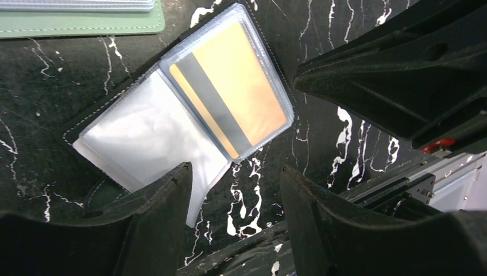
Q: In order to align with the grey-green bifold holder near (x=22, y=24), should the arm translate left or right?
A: left
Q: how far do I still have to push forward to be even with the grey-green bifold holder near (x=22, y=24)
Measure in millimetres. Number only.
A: 41
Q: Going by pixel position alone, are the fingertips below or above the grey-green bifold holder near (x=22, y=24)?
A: below
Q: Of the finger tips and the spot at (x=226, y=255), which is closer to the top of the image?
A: the finger tips
